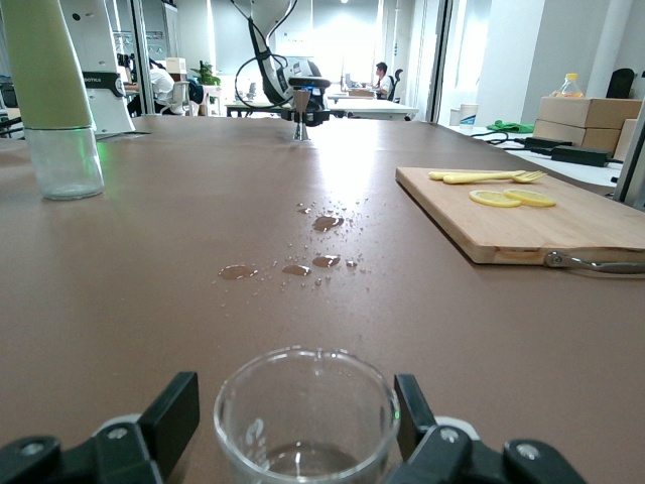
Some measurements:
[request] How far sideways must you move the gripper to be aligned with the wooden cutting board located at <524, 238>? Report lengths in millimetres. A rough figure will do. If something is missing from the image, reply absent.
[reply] 189 millimeters right
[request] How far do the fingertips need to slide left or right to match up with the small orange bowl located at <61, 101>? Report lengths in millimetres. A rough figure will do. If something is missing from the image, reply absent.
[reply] absent
